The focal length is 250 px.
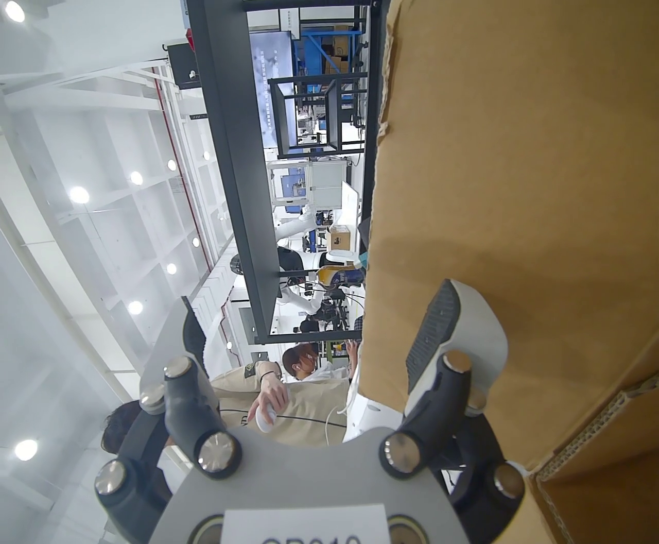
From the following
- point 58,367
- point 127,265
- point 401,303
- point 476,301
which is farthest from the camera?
point 127,265

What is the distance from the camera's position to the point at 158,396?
7.3cm

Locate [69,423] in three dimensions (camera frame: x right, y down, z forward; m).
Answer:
(-3.598, 2.191, 3.335)

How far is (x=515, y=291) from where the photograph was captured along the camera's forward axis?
3.93 inches

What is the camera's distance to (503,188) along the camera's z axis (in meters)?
0.092

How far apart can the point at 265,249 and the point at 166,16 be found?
387.5 cm

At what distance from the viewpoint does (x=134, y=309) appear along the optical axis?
409.8 cm

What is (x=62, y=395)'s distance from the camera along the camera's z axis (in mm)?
3264

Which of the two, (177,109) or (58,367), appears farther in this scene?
(177,109)

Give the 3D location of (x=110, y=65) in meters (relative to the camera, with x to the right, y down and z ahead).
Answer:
(-2.682, -2.655, 2.888)

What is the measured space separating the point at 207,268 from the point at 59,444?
3.676 m

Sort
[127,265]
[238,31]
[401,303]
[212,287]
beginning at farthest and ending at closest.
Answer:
[212,287] > [127,265] > [238,31] > [401,303]

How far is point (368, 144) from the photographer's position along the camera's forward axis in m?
0.665

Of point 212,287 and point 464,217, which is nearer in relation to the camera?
point 464,217

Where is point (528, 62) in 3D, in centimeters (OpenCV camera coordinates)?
(7.4, -7.4, 7.8)

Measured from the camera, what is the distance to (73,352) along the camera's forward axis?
3.440 m

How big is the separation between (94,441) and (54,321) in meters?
2.038

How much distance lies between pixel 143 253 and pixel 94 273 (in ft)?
3.043

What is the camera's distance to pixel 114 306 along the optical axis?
3782 mm

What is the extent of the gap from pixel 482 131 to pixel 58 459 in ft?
17.903

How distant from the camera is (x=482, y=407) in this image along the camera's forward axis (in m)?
0.071

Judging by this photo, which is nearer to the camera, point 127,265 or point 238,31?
point 238,31

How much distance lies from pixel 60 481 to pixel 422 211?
5550 millimetres
